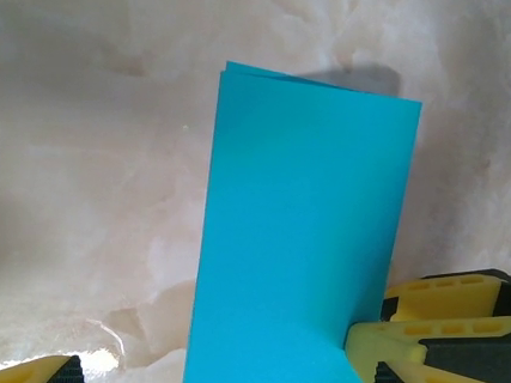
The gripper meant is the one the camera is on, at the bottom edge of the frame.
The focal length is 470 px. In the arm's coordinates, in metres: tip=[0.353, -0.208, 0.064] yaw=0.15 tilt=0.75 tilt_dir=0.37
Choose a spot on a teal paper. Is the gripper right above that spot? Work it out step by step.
Teal paper: at (309, 169)
Going straight down, the gripper lands at: (107, 293)
Gap right in the picture ≈ 0.079 m
Gap up in the picture ≈ 0.025 m
Picture right, in the arm's axes = (cos(yaw), sin(yaw)) = (cos(0.15), sin(0.15)) = (0.989, 0.149)
Picture up, in the arm's axes = (-sin(yaw), cos(yaw)) = (-0.149, 0.989)
Move = gap right · picture right + gap up · picture up = 0.079 · (0.989, 0.149) + 0.025 · (-0.149, 0.989) = (0.074, 0.036) m
Goal = tip + move = (0.353, -0.208) + (0.074, 0.036) = (0.427, -0.172) m
Length of the move = √(0.074² + 0.036²) = 0.082 m
Lined up (within 0.02 m)? 0.082 ≥ 0.02, so no
